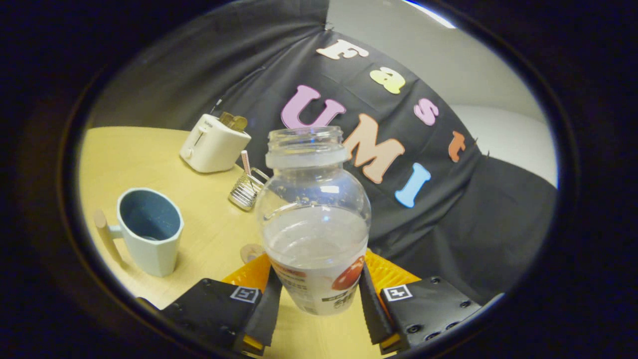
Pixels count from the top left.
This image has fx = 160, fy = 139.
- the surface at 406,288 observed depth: 6.1 cm.
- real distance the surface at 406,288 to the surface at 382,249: 90.9 cm.
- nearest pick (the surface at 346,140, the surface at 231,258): The surface at 231,258.
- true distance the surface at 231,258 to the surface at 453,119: 157.3 cm.
